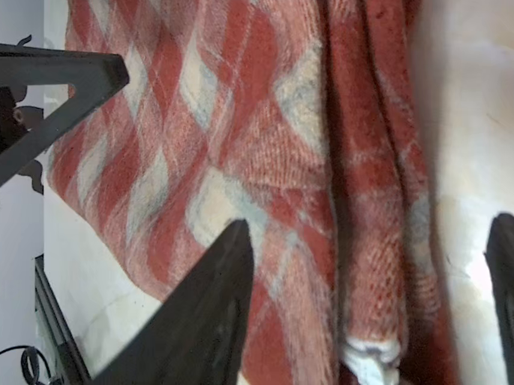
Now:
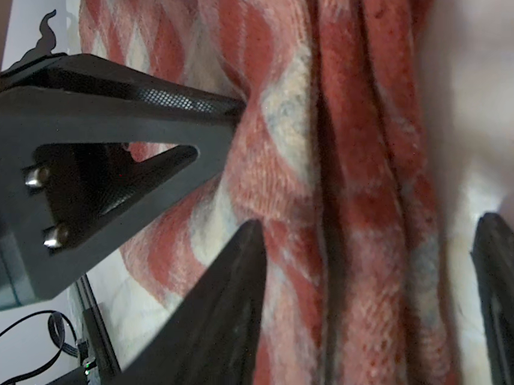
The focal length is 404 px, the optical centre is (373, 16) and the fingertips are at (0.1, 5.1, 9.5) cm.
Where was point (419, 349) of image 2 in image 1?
[415, 290]
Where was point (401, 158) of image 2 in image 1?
[398, 132]
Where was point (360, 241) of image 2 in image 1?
[364, 203]
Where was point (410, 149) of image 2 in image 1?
[405, 123]
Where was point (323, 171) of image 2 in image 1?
[332, 145]
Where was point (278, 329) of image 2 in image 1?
[289, 291]
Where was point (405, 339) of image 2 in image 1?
[404, 280]
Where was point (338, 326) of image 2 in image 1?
[347, 277]
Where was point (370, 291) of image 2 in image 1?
[374, 241]
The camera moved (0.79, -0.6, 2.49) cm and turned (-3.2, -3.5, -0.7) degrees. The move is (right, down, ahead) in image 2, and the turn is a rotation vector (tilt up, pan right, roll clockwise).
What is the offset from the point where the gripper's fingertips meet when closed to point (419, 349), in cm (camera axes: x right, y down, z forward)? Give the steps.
Same point in image 1: (415, 290)
Lens distortion: small
Without the rotation = (415, 290) rotated by (3.2, 3.5, 0.7) degrees = (435, 261)
Shift in y = 261 − 349 = -88 px
Pixels from centre = 261 − 16 = 245 px
Depth = (focal length × move down − pixels from centre × move ahead) / shift = (404 × (-0.6) − 245 × 2.49) / (-88) = (-242.4 − 610.05) / (-88) = -852.45 / (-88) = 9.7 cm
Right of the camera ≈ 1.1 cm
Down from the camera ≈ 7.5 cm
Offset = (right, down, depth) − fingertips = (1.1, 7.5, 9.7) − (0.1, 5.1, 9.5) = (1.0, 2.4, 0.2) cm
Is that point where the fingertips would close? no
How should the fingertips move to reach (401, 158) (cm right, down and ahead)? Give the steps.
Same point in image 1: (398, 132)
Lens distortion: small
Without the rotation = (398, 132) rotated by (3.2, 3.5, 0.7) degrees = (421, 109)
Shift in y = 109 − 158 = -49 px
Pixels from centre = 109 − 16 = 93 px
Depth = (focal length × move down − pixels from centre × move ahead) / shift = (404 × (-0.6) − 93 × 2.49) / (-49) = (-242.4 − 231.57) / (-49) = -473.97 / (-49) = 9.7 cm
Right of the camera ≈ 0.7 cm
Down from the camera ≈ 3.2 cm
Offset = (right, down, depth) − fingertips = (0.7, 3.2, 9.7) − (0.1, 5.1, 9.5) = (0.6, -1.9, 0.2) cm
Is that point where the fingertips would close? maybe
